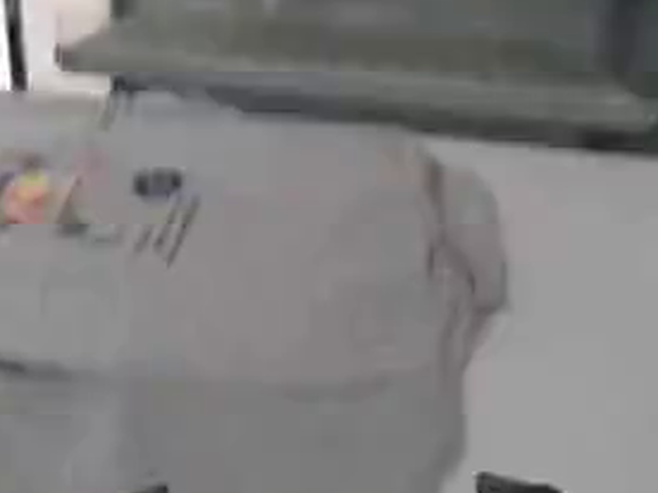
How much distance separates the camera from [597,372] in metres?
0.352

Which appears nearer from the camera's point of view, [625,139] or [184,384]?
[184,384]

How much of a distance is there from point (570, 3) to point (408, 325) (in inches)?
50.21

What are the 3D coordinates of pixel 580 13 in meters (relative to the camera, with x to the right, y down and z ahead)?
(0.456, -0.420, 1.497)

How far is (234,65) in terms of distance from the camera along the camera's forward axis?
1206 mm

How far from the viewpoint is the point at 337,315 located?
0.380 m

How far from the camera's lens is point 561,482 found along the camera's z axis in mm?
277

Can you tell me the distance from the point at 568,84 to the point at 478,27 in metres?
0.303

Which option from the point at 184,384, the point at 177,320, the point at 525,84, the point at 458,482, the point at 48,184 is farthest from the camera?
the point at 525,84

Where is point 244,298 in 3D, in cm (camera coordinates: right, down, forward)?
(-4.2, 2.6, 38.7)

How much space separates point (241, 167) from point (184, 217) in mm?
106

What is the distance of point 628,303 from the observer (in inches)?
16.65

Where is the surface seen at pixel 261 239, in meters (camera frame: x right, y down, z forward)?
(-0.039, -0.003, 0.456)

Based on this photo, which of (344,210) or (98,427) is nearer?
(98,427)

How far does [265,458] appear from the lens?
0.904 ft

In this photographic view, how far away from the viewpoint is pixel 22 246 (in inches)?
16.57

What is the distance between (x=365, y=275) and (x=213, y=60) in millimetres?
869

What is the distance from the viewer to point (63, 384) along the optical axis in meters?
0.305

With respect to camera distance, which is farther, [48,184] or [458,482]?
[48,184]

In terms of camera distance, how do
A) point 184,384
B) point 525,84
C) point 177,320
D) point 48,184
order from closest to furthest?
1. point 184,384
2. point 177,320
3. point 48,184
4. point 525,84

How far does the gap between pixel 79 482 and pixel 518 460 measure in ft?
0.514

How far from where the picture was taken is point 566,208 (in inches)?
21.89

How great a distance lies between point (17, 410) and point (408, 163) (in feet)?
1.297
